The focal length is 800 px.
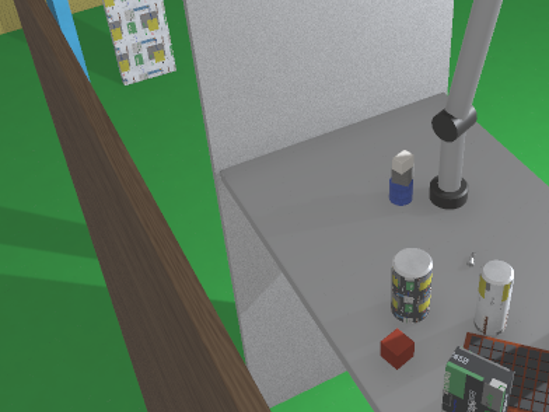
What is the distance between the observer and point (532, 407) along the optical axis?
118.9cm

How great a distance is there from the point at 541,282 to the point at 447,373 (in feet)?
1.30

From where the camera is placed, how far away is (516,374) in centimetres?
123.3

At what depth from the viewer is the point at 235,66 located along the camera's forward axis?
1534 mm

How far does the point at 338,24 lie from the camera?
1.57 m

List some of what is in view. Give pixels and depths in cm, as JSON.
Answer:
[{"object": "block", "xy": [397, 349], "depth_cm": 126.3}, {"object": "cylinder", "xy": [401, 194], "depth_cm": 153.3}]

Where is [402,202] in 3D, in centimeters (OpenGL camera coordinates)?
(24.8, 0.6, -154.8)

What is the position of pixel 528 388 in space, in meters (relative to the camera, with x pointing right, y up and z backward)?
(0.390, -0.282, -1.215)

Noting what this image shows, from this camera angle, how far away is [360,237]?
1.50m

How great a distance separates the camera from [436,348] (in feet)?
4.28

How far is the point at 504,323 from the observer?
4.251 feet

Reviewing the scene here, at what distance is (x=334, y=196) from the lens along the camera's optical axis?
1589 mm
